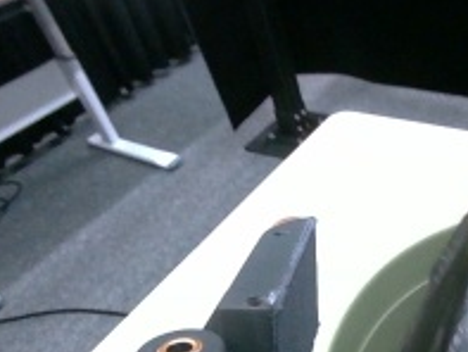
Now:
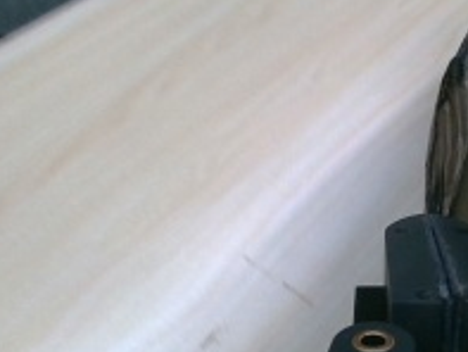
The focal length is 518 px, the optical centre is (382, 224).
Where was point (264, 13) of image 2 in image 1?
hidden
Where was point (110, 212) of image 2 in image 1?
out of view
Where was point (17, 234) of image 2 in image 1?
out of view
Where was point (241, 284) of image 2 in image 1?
out of view
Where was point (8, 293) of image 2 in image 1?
out of view
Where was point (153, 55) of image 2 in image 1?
out of view
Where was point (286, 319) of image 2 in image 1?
out of view
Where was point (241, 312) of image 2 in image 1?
out of view
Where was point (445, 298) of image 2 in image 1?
on the gripper
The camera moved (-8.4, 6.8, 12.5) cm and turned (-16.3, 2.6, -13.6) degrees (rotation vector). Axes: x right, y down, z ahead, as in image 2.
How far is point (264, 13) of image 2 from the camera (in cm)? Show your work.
Match in image 1: hidden, so can't triangulate
Depth by eye ~ 37.6 cm
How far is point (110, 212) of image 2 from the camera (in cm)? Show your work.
Match in image 1: out of view, so can't triangulate
Depth by eye ~ 28.1 cm
